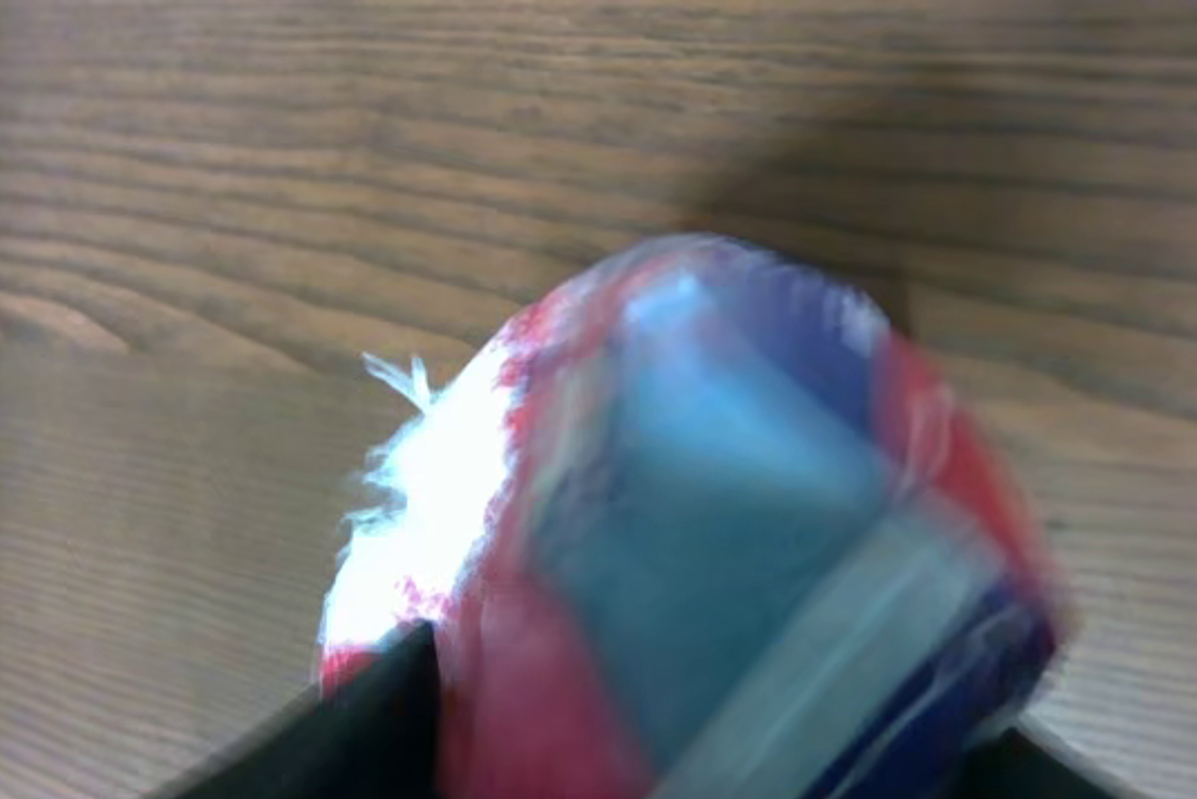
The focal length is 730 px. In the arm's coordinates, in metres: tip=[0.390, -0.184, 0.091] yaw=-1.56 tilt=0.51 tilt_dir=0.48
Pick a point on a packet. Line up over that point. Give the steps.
Packet: at (708, 538)
Spot straight below the gripper: (639, 660)
Error right in the picture ≈ 0.009 m
Error up in the picture ≈ 0.017 m
Picture right, in the arm's axes = (cos(yaw), sin(yaw)) = (cos(-1.56), sin(-1.56)) = (0.011, -1.000)
Picture up, in the arm's axes = (-sin(yaw), cos(yaw)) = (1.000, 0.011)
Move = error right × picture right + error up × picture up = 0.009 × (0.011, -1.000) + 0.017 × (1.000, 0.011) = (0.017, -0.009) m
Target = tip + move = (0.390, -0.184) + (0.017, -0.009) = (0.407, -0.193) m
Distance to move = √(0.017² + (-0.009)²) = 0.019 m
Lined up before moving (within 0.02 m)? 0.019 < 0.02, so yes
